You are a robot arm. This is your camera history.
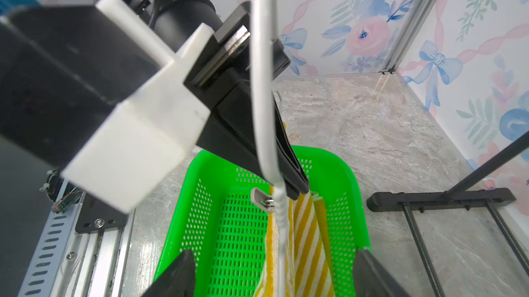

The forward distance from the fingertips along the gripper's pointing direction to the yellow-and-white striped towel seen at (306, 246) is 16.5 cm.
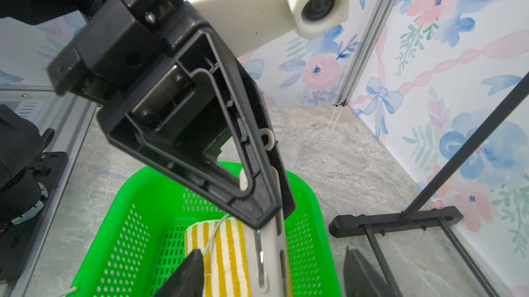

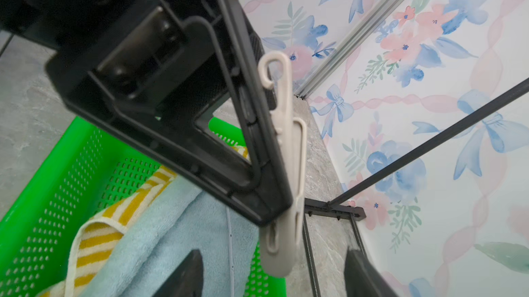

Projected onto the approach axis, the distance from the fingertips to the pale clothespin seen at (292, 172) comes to 0.7 cm.
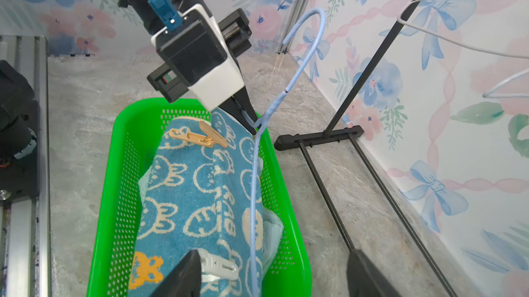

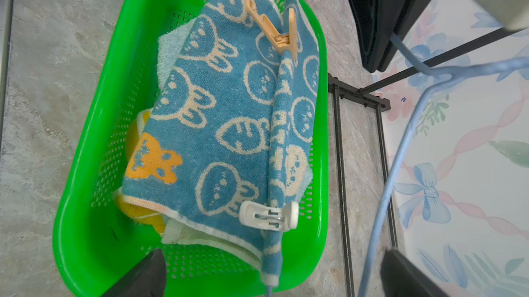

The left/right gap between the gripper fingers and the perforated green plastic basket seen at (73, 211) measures 13.6 cm to the left.
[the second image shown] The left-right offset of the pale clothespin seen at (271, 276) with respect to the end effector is 0.4 cm to the left.
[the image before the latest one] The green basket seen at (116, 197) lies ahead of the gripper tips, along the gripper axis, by 17.6 cm.
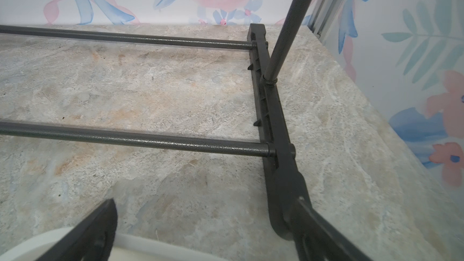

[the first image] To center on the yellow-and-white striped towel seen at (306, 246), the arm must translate right.
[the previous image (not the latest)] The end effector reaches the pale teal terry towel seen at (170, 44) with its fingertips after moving 11.9 cm to the left, 5.7 cm up and 19.6 cm forward.
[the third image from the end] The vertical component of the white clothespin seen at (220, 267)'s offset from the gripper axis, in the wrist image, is 13.9 cm down.
